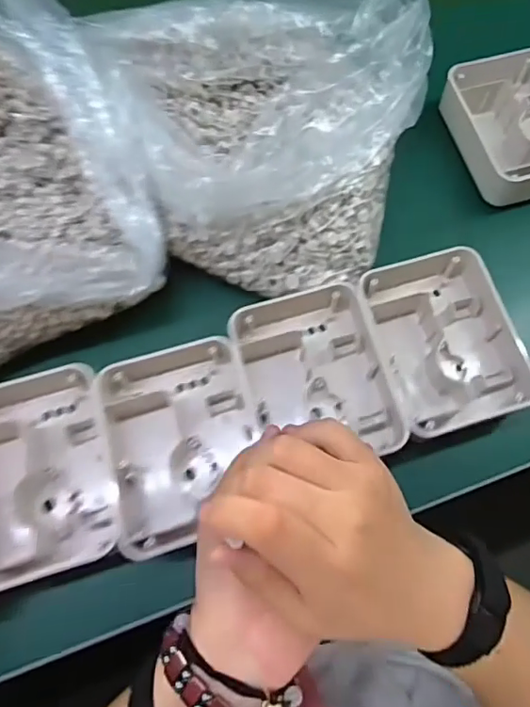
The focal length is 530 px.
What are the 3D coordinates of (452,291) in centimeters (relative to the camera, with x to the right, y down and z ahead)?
(15.5, -5.2, 41.9)

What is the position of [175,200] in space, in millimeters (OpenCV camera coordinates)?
(-62, -112, 380)

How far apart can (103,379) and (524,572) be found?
39.78 inches

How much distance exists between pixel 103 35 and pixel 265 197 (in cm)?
17.4

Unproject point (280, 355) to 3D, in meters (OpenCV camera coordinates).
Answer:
(0.014, 0.000, 0.410)

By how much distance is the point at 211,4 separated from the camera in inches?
15.41

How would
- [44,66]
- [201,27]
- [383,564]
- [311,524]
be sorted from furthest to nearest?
1. [201,27]
2. [44,66]
3. [383,564]
4. [311,524]

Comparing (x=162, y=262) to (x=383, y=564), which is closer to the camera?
(x=383, y=564)

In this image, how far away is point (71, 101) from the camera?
1.165ft

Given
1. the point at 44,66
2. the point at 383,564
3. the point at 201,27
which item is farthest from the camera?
the point at 201,27

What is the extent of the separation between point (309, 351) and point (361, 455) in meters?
0.167

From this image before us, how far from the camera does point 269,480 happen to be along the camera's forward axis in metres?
0.223

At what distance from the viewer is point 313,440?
0.249 m

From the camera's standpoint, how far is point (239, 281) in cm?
40.9

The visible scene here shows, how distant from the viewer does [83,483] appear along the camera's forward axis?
1.295 ft

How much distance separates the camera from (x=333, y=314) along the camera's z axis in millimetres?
416

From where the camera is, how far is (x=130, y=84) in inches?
14.14

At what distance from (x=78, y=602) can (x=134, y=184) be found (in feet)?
1.009

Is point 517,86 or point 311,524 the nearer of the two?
point 311,524

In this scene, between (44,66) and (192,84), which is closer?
(44,66)

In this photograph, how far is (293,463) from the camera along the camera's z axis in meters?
0.229

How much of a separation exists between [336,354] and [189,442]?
0.124m

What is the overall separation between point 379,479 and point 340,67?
32.7 cm
